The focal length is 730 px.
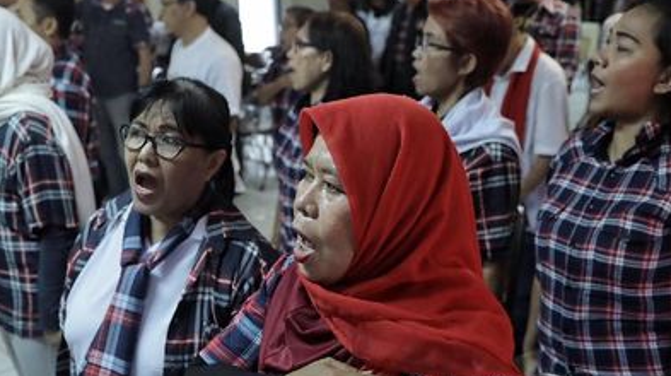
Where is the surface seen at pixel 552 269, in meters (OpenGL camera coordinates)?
(0.44, -0.16, -1.44)

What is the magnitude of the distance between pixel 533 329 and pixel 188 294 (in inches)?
34.2

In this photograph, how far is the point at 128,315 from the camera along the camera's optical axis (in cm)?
133

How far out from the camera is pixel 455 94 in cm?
189

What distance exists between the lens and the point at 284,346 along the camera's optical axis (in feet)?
3.38

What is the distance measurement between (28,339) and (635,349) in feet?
5.18

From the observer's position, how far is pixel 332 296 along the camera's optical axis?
0.95 metres

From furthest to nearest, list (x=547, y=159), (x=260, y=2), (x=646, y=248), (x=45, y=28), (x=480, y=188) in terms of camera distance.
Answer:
(x=260, y=2) > (x=45, y=28) > (x=547, y=159) > (x=480, y=188) > (x=646, y=248)

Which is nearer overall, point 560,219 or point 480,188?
point 560,219

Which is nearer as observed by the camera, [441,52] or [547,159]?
[441,52]

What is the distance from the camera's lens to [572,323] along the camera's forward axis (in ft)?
4.62

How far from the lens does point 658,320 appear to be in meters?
1.33

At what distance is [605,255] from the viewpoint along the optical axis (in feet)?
4.36

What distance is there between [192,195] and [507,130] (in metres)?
0.78

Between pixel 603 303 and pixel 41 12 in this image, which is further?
pixel 41 12

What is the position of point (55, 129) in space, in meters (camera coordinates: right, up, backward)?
(-0.75, 0.16, -2.00)

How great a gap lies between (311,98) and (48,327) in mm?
966

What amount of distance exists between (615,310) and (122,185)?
3.85m

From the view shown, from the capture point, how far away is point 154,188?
1375mm

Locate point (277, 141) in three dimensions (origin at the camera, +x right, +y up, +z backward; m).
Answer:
(-0.18, 0.15, -2.27)

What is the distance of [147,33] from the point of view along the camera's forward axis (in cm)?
486

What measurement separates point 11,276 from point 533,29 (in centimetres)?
256

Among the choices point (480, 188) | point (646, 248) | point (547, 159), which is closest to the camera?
point (646, 248)
